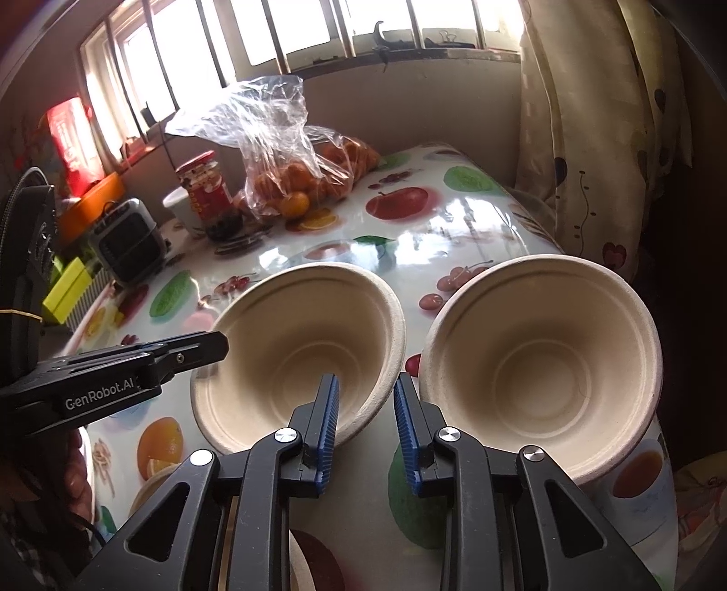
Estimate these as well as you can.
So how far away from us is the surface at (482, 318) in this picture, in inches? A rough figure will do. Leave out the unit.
6

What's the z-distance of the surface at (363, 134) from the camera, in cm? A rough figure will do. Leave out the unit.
49

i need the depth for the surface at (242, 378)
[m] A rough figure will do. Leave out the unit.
0.17

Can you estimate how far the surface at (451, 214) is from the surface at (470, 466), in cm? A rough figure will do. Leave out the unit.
28

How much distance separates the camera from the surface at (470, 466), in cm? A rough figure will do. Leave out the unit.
6

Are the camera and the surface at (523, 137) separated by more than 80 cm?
No.

